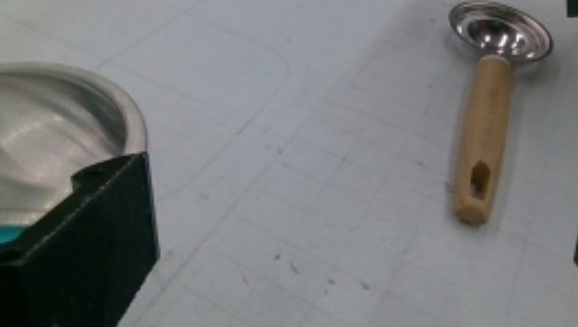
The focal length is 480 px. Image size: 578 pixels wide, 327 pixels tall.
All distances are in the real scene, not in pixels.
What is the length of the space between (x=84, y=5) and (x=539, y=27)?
0.32 m

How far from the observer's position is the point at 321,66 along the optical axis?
30.2cm

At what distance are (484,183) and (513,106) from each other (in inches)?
3.38

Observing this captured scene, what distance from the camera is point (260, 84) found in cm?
28.6

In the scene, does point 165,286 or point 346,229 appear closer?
point 165,286

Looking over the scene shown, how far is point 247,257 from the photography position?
0.20m

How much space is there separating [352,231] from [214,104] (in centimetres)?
11.0

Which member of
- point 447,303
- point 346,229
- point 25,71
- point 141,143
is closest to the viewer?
point 447,303

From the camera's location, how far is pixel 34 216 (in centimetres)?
21.3

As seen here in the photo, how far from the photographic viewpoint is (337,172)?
241 mm

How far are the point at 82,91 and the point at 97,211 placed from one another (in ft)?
0.70

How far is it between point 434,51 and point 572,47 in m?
0.11

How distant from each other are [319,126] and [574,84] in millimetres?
183

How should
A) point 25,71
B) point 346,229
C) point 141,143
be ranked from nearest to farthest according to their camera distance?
1. point 346,229
2. point 141,143
3. point 25,71

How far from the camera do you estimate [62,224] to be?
7.0cm

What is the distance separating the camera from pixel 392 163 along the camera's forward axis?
0.811ft

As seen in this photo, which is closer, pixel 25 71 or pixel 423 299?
pixel 423 299

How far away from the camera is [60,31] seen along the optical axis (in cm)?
31.1

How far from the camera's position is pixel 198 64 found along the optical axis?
0.30m

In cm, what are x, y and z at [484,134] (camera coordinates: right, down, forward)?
(10.2, -1.5, 24.2)

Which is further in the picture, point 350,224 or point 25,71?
point 25,71

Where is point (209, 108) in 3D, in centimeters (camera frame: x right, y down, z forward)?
(-4.4, -3.1, 26.9)

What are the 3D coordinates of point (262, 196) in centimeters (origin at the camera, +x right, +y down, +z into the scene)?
(-1.2, 1.6, 22.9)
